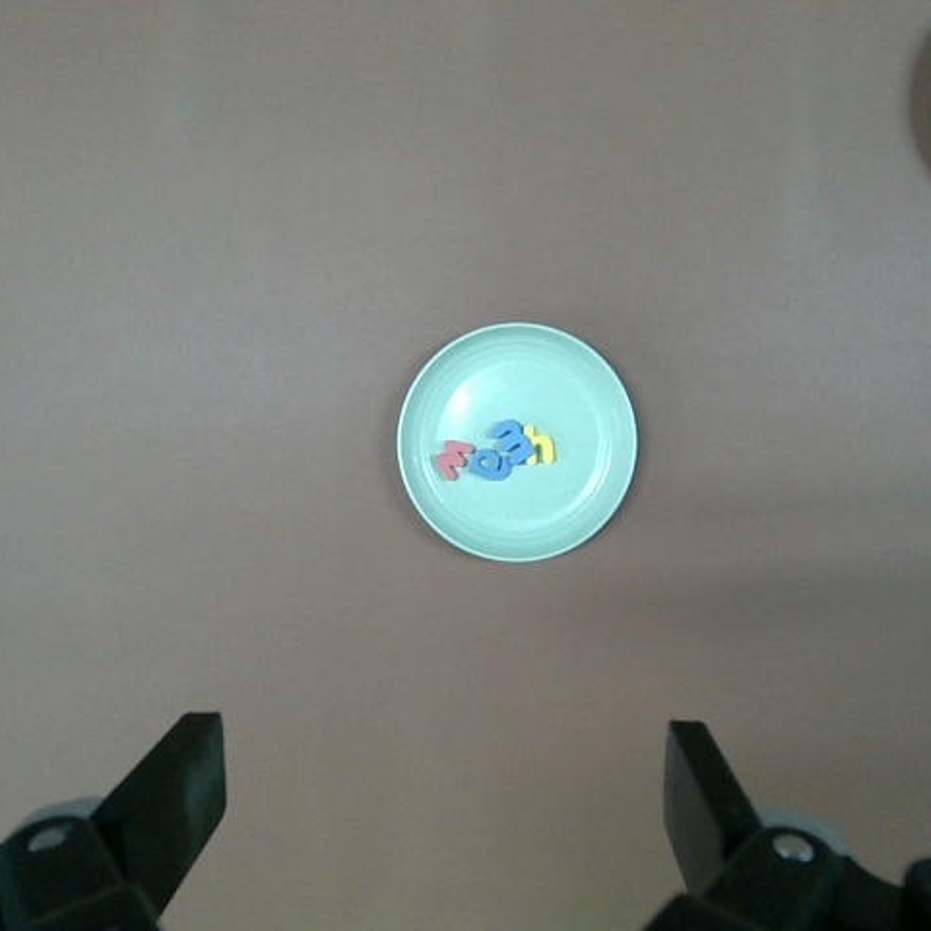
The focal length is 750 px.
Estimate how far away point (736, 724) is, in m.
0.676
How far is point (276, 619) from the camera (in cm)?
66.9
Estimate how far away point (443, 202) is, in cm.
63.7
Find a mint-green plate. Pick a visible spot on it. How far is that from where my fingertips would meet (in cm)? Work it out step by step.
Where the fingertips would meet: at (445, 758), depth ≈ 16.4 cm
Mint-green plate: at (528, 373), depth ≈ 64.3 cm
Forward = object depth - fingertip depth = 64.3 - 16.4 = 47.9 cm
Right of the fingertips ≈ 4.1 cm
Down from the fingertips ≈ -14.8 cm
Total distance = √(forward² + right² + down²) = √(47.9² + 4.1² + (-14.8)²) = 50.3 cm
